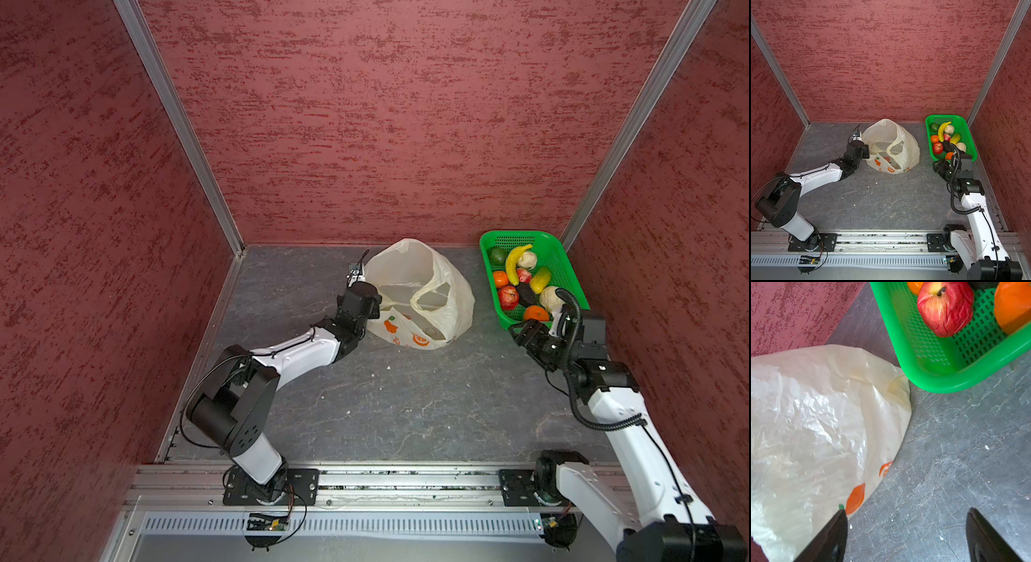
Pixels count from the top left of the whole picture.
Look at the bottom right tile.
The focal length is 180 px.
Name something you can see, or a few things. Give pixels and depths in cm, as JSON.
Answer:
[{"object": "apple", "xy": [945, 302], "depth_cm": 19.7}, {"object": "green basket", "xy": [952, 384], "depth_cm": 15.7}]

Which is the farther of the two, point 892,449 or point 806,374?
point 892,449

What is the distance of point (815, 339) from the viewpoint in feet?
1.835

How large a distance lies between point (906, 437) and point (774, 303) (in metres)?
0.445

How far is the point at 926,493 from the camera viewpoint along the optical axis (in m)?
0.275

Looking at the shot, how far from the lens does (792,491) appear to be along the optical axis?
192mm

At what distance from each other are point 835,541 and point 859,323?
17.59 inches

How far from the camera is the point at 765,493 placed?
189 millimetres

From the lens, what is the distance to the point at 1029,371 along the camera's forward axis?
19.4cm

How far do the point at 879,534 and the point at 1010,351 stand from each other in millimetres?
339

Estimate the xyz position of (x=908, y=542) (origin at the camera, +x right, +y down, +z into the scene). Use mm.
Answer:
(31, 184, 289)

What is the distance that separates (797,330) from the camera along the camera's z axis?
1.695 ft

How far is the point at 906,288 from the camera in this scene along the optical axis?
0.936 ft

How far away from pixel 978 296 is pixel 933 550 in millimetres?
348

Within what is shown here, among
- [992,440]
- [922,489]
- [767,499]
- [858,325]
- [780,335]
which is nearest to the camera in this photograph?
[767,499]

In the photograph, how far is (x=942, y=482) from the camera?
257 millimetres

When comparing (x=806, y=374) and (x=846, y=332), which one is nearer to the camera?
(x=806, y=374)

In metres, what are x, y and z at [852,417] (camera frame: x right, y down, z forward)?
(-0.046, -0.005, 0.219)
